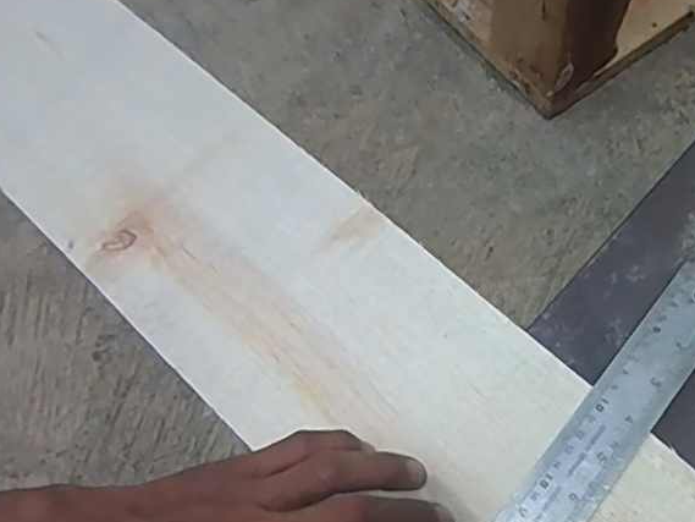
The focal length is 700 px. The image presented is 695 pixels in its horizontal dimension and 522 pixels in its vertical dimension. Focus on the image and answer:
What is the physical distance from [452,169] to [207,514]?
1.655 ft

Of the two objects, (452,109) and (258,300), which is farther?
(452,109)

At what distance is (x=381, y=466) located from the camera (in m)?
0.321

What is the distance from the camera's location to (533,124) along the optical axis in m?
0.746

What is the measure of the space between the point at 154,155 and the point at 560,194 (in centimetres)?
40.9

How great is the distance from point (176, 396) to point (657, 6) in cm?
65.1

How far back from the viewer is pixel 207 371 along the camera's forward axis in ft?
1.329

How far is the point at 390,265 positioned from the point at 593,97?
0.450 m

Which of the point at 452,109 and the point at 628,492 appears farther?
the point at 452,109

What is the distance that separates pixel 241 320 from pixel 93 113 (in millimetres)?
189

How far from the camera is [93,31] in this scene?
1.765ft

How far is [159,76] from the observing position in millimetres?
502

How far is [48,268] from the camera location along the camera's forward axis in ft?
2.431

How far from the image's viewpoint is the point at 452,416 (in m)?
0.366

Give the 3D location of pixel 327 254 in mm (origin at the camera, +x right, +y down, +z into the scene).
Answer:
(-9, -3, 425)

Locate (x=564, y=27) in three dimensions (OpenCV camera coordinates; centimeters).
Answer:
(20.2, -21.2, 63.0)

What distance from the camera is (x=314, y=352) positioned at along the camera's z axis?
399 mm

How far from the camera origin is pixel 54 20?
1.797ft

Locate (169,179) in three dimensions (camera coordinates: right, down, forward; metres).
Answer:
(-0.110, -0.051, 0.471)

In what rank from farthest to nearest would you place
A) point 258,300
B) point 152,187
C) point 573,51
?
point 573,51, point 152,187, point 258,300

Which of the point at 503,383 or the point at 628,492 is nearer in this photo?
the point at 628,492

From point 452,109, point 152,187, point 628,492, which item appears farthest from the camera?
point 452,109

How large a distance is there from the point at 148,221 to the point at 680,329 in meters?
0.325
